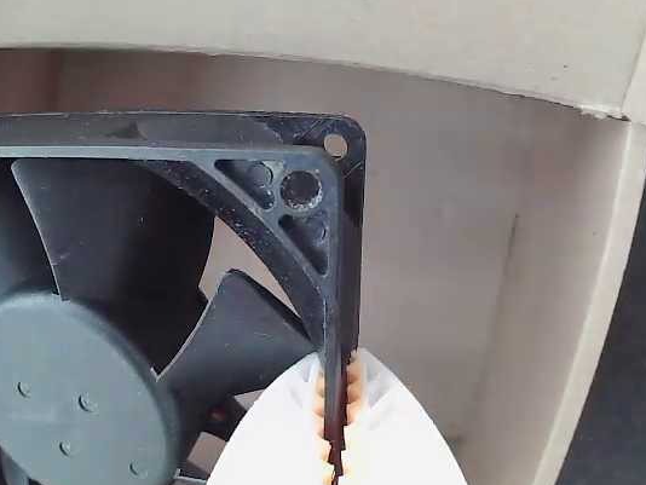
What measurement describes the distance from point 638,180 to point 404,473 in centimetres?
7.2

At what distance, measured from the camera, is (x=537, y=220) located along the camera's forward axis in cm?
18.5

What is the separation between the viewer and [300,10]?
0.115 m

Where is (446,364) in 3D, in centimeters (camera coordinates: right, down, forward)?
(4.3, 4.2, 22.6)

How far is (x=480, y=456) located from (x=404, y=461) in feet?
0.313

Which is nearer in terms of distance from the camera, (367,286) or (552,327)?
(552,327)

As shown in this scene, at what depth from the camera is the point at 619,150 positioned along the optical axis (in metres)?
0.119

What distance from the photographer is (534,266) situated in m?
0.180

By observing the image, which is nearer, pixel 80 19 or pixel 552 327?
pixel 80 19

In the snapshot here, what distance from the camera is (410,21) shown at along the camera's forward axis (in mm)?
112

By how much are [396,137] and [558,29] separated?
105 mm

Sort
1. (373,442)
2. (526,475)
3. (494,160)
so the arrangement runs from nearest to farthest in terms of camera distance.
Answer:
(373,442), (526,475), (494,160)

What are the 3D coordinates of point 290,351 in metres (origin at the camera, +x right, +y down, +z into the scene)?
(-0.007, 0.022, 0.137)

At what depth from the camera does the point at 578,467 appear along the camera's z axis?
230 mm

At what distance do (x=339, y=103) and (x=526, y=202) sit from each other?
6.8 cm

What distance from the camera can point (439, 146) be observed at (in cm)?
21.0

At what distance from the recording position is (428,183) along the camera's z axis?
21.3 cm

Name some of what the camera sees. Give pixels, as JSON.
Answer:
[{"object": "cooling fan", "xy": [116, 354]}]
